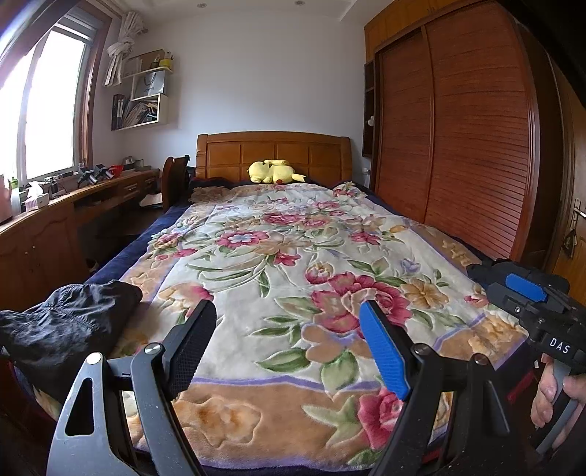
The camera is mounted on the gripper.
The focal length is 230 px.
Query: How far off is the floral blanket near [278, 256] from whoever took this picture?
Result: 77.1 cm
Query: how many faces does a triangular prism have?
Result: a triangular prism has five faces.
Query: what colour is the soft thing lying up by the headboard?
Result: yellow
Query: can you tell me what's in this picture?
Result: it's a bedroom with a big bed under a flowery cover, a wooden desk by the window on the left, a large wooden wardrobe on the right, and black gripper fingers at the bottom.
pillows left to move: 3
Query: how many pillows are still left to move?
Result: there are 3 pillows left to move.
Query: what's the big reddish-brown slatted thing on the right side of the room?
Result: a wardrobe with sliding doors
